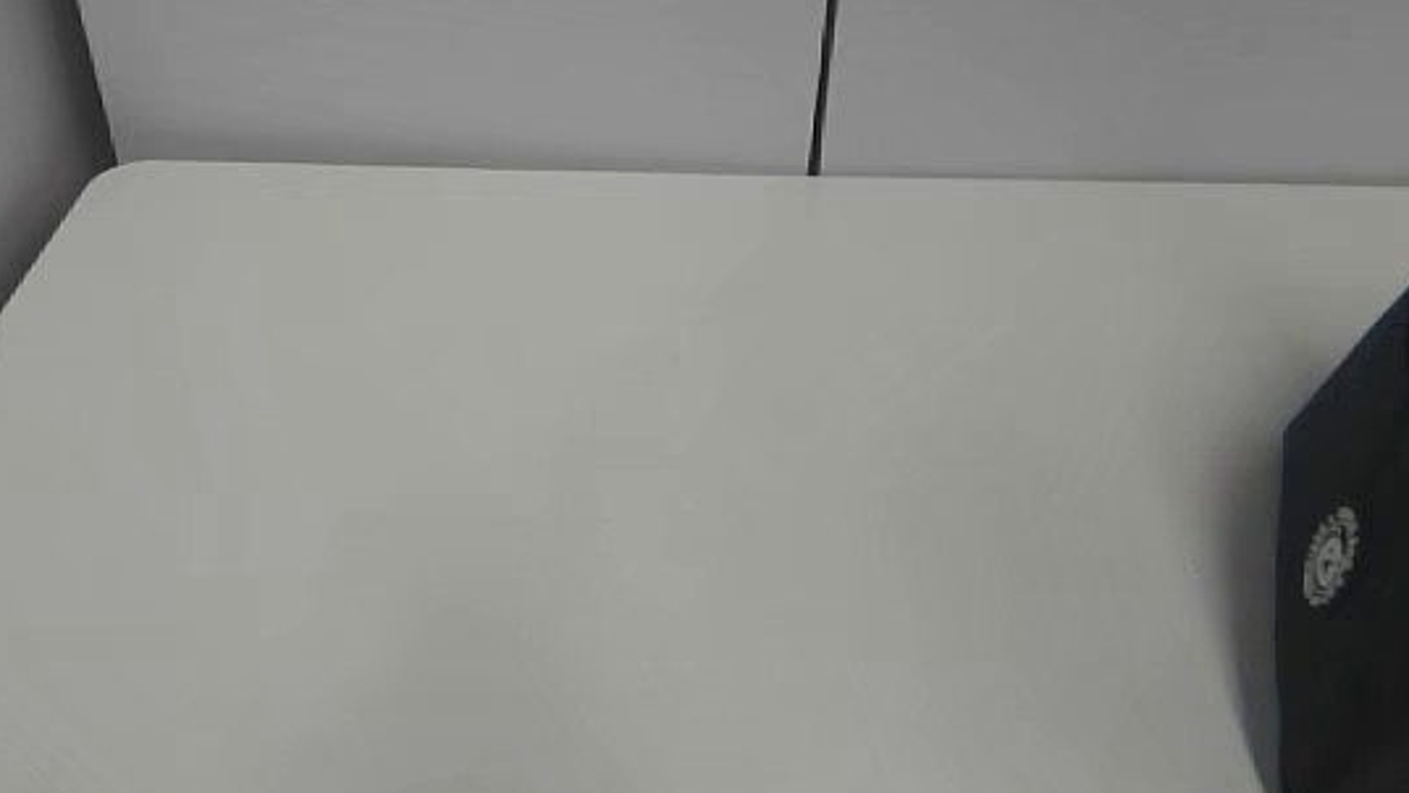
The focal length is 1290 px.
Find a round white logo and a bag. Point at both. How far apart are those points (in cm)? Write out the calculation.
Round white logo: pixel (1328, 563), depth: about 42.5 cm
Bag: pixel (1399, 489), depth: about 39.3 cm
Gap in the image plane: about 2.6 cm
Depth gap = 42.5 - 39.3 = 3.2 cm
Total distance = sqrt(gap in the image plane^2 + depth gap^2) = sqrt(2.6^2 + 3.2^2) = 4.1 cm
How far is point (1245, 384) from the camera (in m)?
0.595
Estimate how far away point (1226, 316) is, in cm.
63.8
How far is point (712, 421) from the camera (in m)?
0.566
